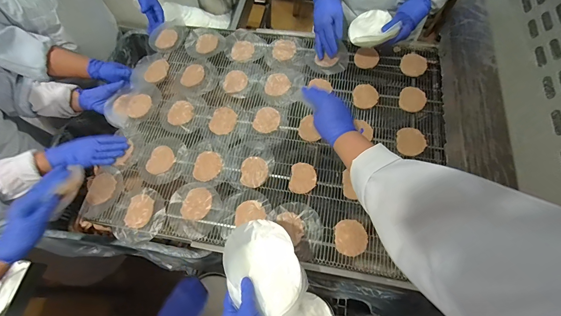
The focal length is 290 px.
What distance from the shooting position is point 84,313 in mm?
1165

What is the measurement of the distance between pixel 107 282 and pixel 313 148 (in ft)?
3.840

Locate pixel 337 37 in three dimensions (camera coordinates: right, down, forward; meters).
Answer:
(0.147, -0.309, 0.750)

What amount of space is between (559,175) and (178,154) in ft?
2.224

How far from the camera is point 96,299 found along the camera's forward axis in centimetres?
122.4

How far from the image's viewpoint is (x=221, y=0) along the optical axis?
117.2cm

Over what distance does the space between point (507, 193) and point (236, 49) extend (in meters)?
0.726

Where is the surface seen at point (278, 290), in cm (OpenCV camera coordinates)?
(-0.3, 21.3, 47.0)

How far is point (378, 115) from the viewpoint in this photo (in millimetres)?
717

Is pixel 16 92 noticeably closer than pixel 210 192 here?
No

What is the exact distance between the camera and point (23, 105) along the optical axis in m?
0.783

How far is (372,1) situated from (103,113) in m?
0.785

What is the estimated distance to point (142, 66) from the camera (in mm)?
830

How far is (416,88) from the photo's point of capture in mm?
721

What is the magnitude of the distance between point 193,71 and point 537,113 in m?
0.734

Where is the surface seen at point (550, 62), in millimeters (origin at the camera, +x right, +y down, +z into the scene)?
(393, -139, 425)

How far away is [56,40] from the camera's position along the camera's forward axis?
0.821m

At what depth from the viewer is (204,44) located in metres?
0.842

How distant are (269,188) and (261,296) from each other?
24.1cm

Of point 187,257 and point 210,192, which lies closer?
point 210,192

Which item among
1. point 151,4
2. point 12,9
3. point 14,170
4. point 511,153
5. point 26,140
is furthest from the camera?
point 151,4

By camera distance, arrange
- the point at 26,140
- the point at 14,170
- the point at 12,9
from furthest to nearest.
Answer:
the point at 26,140 → the point at 12,9 → the point at 14,170

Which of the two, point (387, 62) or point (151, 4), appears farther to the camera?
point (151, 4)
